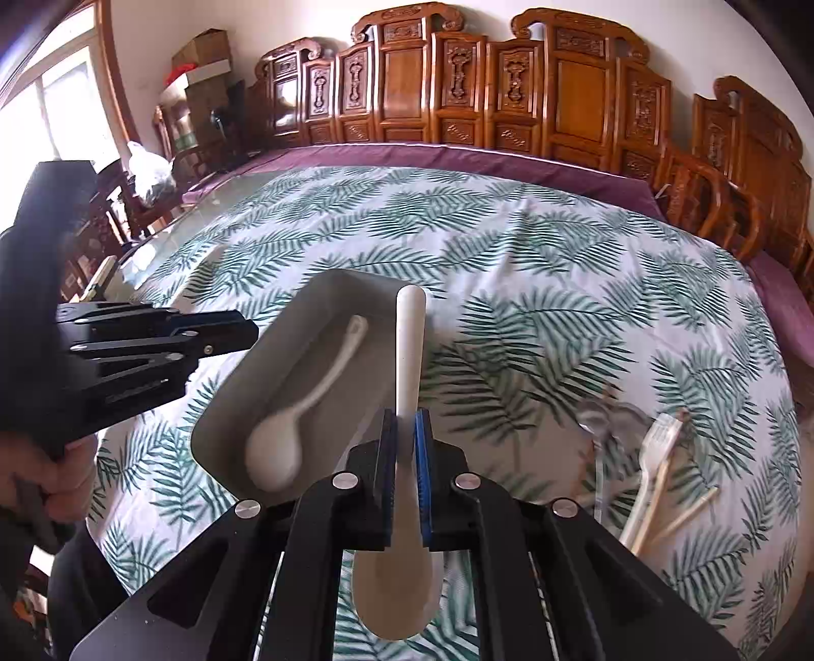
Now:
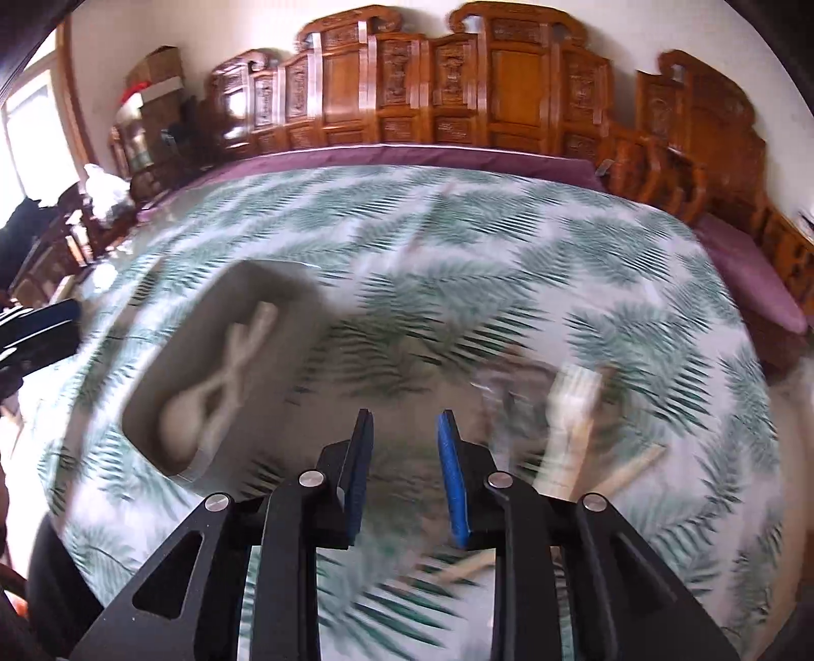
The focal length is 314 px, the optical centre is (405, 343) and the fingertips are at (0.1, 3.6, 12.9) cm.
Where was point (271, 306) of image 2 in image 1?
[364, 322]
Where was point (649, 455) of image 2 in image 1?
[707, 496]
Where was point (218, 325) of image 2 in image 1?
[304, 337]
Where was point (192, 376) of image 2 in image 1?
[276, 392]
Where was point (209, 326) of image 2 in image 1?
[295, 337]
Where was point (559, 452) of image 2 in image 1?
[644, 492]
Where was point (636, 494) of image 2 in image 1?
[696, 531]
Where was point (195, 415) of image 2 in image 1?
[289, 441]
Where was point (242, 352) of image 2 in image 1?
[335, 371]
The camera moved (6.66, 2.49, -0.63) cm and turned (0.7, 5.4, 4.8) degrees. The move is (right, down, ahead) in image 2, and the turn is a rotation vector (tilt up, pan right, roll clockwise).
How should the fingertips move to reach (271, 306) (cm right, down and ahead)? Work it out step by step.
Same point in image 1: (364, 322)
Lens distortion: too large to triangulate
Depth ≈ 29.1 cm
Right of the camera ≈ -13.3 cm
Down from the camera ≈ -3.6 cm
Offset = (right, down, depth) - fingertips = (-13.3, -3.6, 29.1) - (0.1, 3.6, 12.9) = (-13.4, -7.2, 16.2) cm
Between the fingers? no
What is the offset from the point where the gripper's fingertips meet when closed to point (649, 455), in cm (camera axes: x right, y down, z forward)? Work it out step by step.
Same point in image 1: (707, 496)
Lens distortion: too large to triangulate
Depth ≈ 17.4 cm
Right of the camera ≈ 18.7 cm
Down from the camera ≈ 8.6 cm
Offset = (right, down, depth) - fingertips = (18.7, 8.6, 17.4) - (0.1, 3.6, 12.9) = (18.6, 5.0, 4.5) cm
Between the fingers? no
